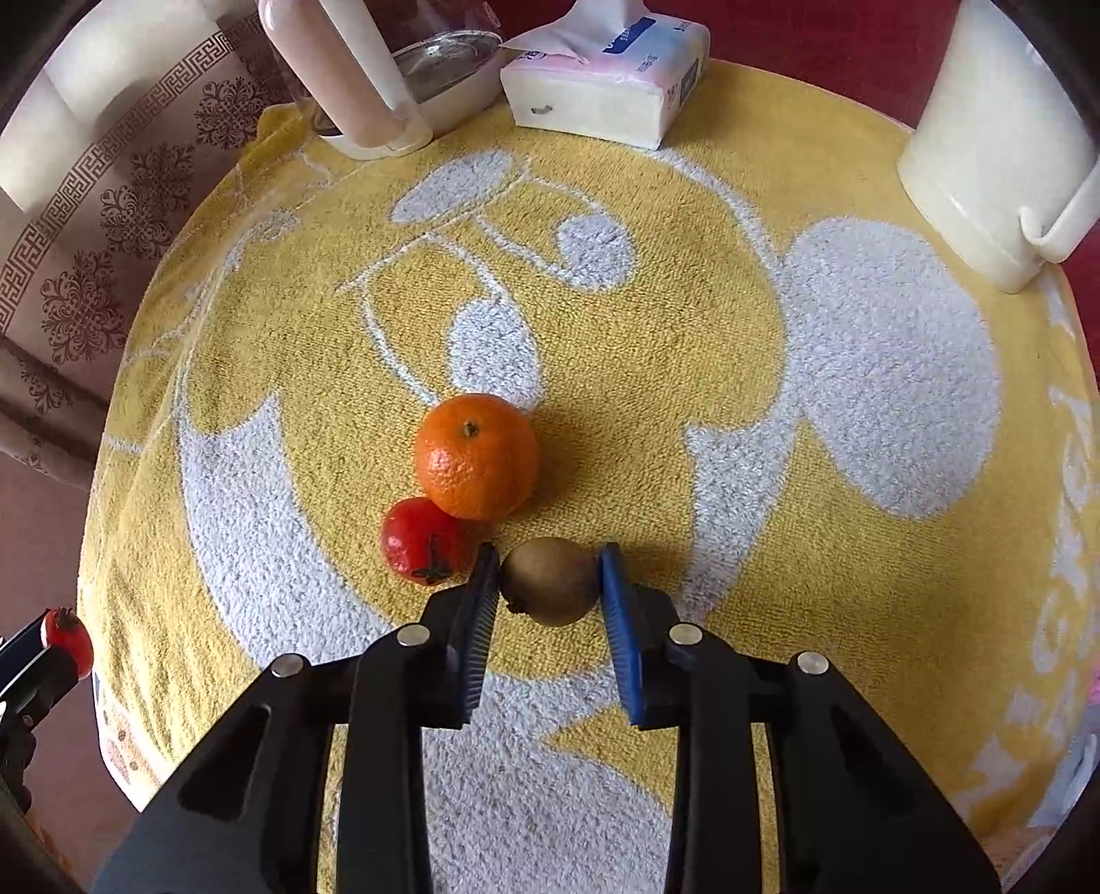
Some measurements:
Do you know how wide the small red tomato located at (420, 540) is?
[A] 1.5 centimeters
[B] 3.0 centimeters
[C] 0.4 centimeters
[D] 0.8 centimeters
[B]
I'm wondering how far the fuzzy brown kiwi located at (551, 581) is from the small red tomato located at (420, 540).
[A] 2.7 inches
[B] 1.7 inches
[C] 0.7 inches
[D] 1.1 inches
[B]
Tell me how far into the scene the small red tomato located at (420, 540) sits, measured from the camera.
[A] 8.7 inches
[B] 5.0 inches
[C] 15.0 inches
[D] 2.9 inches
[B]
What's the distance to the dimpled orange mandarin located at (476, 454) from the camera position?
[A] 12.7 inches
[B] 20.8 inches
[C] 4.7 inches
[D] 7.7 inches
[C]
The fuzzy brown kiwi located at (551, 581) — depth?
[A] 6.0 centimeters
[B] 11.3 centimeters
[B]
